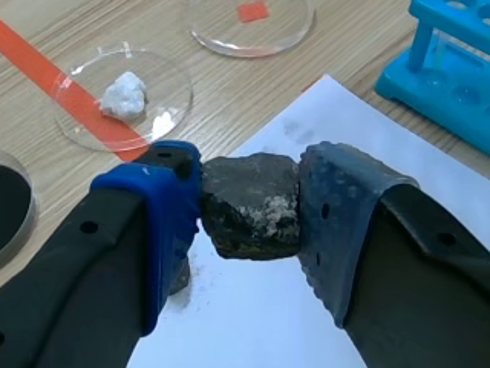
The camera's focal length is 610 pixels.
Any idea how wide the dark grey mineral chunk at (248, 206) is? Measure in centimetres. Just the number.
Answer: 2.3
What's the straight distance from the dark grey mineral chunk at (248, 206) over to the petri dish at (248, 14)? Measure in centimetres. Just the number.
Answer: 31.1
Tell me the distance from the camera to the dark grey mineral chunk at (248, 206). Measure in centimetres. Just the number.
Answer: 14.3
